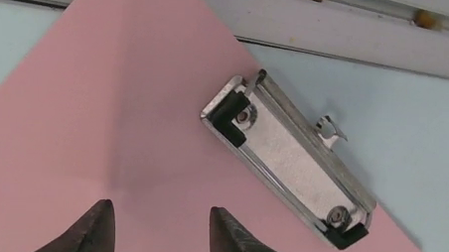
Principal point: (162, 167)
Q: Could you work out the 3D offset from the gripper's fingertips to the metal clip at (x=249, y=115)? Three numbers please, in metres, along the camera axes: x right, y down, z forward.
A: (0.035, -0.038, 0.014)
